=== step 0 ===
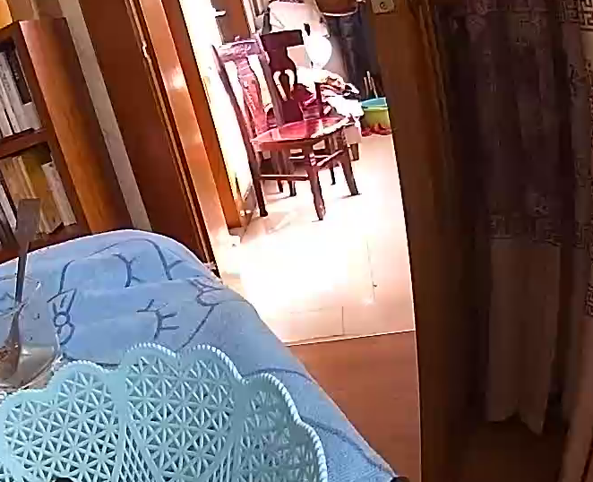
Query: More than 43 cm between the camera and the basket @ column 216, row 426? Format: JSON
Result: {"answer": false}
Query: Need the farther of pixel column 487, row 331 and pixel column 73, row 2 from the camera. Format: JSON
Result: {"answer": "pixel column 73, row 2"}
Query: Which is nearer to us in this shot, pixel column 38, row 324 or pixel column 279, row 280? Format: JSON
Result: {"answer": "pixel column 38, row 324"}
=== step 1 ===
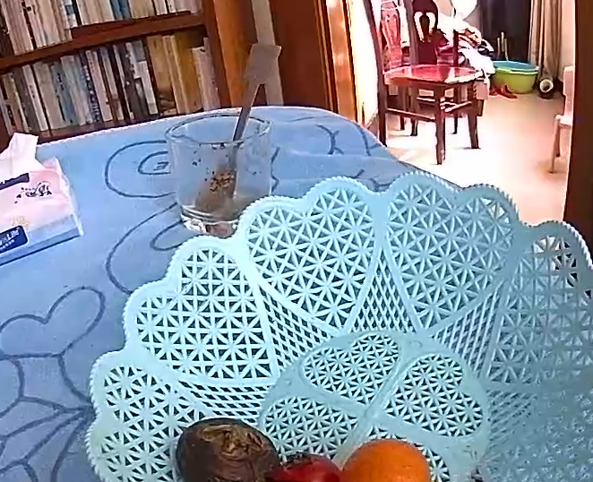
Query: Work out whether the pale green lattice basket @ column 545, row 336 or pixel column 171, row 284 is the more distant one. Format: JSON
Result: {"answer": "pixel column 171, row 284"}
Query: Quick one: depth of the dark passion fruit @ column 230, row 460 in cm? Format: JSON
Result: {"answer_cm": 19.0}
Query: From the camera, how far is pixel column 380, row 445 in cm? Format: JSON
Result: {"answer_cm": 17.9}
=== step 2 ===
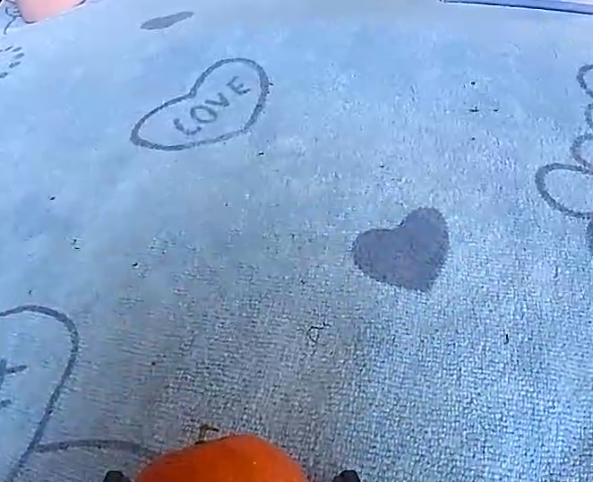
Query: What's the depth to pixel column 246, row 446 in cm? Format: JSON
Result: {"answer_cm": 10.0}
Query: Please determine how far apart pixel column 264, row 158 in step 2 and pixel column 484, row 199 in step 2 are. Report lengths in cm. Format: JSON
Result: {"answer_cm": 8.5}
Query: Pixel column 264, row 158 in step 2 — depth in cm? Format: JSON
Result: {"answer_cm": 21.7}
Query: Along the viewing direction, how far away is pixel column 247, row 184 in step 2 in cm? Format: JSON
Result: {"answer_cm": 20.6}
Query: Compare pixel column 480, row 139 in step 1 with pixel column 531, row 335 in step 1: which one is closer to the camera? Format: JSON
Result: {"answer": "pixel column 531, row 335 in step 1"}
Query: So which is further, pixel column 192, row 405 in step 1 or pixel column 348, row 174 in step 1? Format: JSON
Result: {"answer": "pixel column 348, row 174 in step 1"}
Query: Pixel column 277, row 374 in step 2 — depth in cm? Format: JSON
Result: {"answer_cm": 14.5}
